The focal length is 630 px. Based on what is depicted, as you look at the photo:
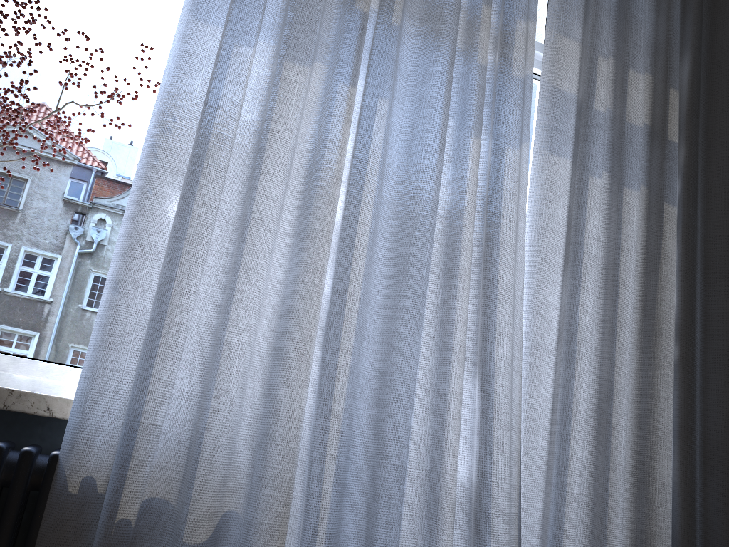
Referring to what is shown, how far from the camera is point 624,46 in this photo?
1733 mm

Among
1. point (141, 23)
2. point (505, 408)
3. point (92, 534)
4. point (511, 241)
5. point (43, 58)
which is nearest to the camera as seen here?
point (92, 534)

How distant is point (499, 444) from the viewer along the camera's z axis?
1.30m

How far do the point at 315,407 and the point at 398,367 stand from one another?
0.61ft

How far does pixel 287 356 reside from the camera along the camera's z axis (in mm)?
1197

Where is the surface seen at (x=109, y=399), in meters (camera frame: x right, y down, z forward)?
(-0.44, 0.20, 1.10)

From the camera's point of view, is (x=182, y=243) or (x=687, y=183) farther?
(x=687, y=183)

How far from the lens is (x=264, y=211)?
1.24m

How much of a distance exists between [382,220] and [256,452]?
55 centimetres

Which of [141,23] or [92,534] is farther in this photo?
[141,23]

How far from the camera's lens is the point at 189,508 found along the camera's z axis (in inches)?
42.6

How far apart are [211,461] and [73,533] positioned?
0.25 m

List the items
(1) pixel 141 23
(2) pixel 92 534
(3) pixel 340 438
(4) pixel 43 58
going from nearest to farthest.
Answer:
(2) pixel 92 534 < (3) pixel 340 438 < (4) pixel 43 58 < (1) pixel 141 23

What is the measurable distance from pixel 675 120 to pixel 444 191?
780mm

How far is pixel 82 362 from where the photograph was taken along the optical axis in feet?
4.78

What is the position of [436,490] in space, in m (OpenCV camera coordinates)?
(0.14, 0.40, 1.23)

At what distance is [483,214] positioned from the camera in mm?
1464

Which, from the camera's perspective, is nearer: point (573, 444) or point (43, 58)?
point (573, 444)

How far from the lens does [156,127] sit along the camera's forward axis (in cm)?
123

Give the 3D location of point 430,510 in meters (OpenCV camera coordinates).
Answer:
(0.13, 0.44, 1.23)

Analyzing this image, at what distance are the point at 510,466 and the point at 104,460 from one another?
791mm

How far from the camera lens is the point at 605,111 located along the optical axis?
1.65 metres

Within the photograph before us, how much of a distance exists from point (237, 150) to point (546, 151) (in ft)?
2.56
